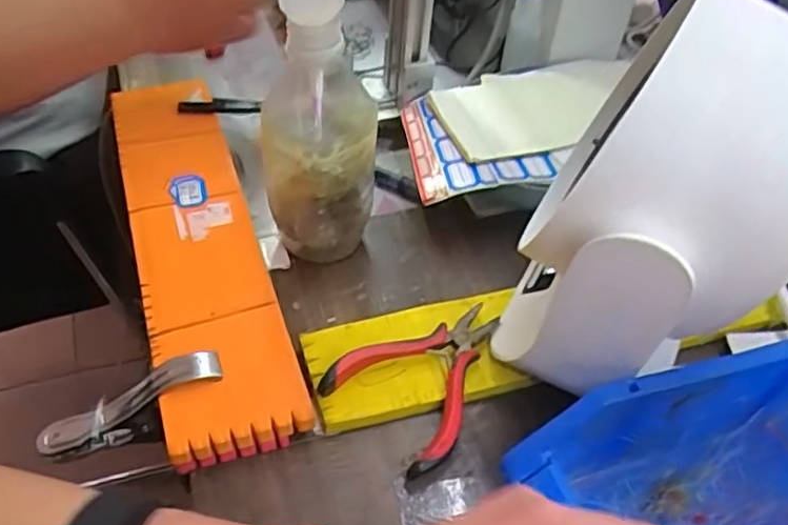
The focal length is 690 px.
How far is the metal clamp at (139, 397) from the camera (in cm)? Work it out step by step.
Edges: (42, 455), (219, 358)
Physical size across the view ≈ 12.0 cm
Size in the image = √((219 − 42)² + (455 − 358)²) = 202 px
Depth = focal length × physical size / size in the image = 690 × 12.0 / 202 = 41.0 cm
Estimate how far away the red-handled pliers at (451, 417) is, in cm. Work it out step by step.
Edges: (316, 394), (499, 320)
Physical size across the view ≈ 11.5 cm
Size in the image = √((499 − 316)² + (394 − 320)²) = 197 px
Depth = focal length × physical size / size in the image = 690 × 11.5 / 197 = 40.3 cm
